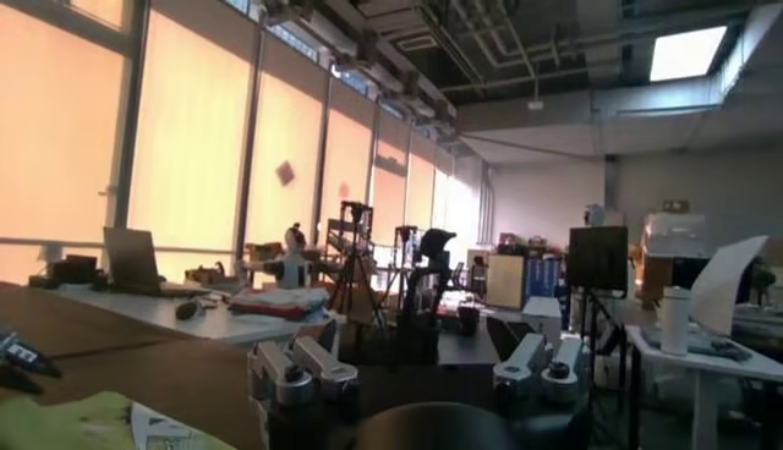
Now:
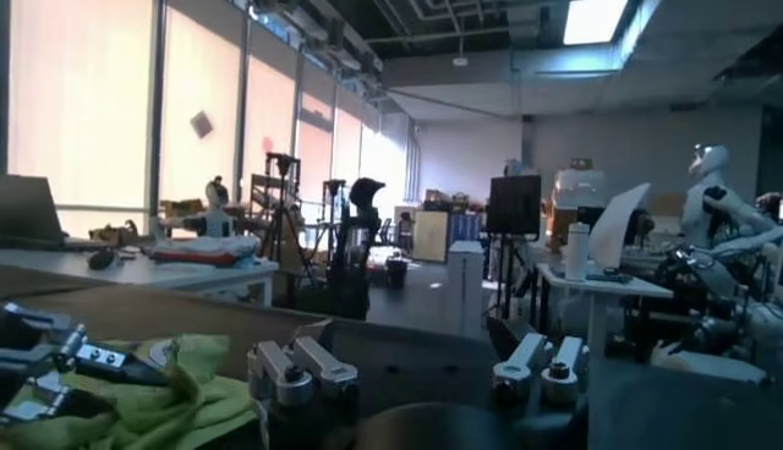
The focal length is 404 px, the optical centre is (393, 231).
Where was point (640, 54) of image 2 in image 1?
[744, 87]
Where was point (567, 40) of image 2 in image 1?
[653, 77]
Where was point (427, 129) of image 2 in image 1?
[501, 171]
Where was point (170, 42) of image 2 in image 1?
[262, 101]
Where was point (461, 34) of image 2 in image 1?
[536, 78]
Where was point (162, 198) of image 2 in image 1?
[247, 241]
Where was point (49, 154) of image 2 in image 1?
[160, 203]
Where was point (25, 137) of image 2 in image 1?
[142, 189]
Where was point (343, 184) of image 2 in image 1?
[414, 229]
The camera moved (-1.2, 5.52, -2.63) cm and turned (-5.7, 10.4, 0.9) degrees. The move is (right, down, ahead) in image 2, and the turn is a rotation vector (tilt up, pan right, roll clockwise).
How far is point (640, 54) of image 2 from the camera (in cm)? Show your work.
In image 1: (744, 87)
Lens distortion: small
Corrected for the turn = (744, 87) rotated by (5.7, -10.4, -0.9) degrees = (640, 57)
Parallax in y = 57 - 54 = 3 px, too small to triangulate
Depth by eye ≈ 522.3 cm
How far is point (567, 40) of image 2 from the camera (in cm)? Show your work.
In image 1: (653, 77)
Lens distortion: small
Corrected for the turn = (653, 77) rotated by (5.7, -10.4, -0.9) degrees = (565, 43)
Parallax in y = 43 - 40 = 3 px, too small to triangulate
Depth by eye ≈ 580.5 cm
